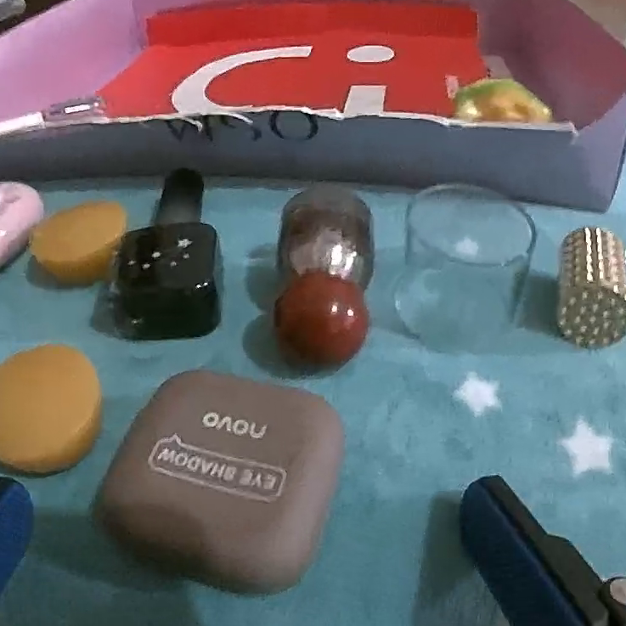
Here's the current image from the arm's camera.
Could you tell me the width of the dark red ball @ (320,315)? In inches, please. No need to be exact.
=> 1 in
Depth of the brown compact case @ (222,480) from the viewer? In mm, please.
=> 105 mm
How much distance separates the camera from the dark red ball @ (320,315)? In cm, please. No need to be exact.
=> 13 cm
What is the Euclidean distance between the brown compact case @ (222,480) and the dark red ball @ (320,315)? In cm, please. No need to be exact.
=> 5 cm
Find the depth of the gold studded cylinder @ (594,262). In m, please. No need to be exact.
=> 0.13 m
